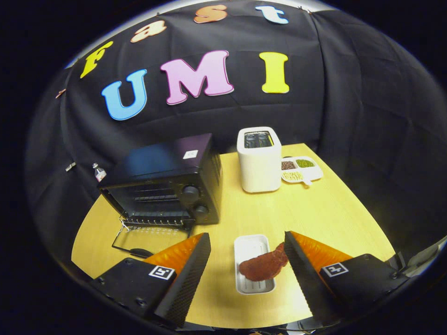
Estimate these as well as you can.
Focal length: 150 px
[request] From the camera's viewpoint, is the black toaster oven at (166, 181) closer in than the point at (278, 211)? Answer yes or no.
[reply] yes
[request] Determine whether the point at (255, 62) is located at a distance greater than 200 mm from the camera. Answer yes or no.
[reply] yes
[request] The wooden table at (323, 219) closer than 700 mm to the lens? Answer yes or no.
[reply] yes
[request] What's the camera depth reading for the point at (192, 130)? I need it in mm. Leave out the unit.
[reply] 833
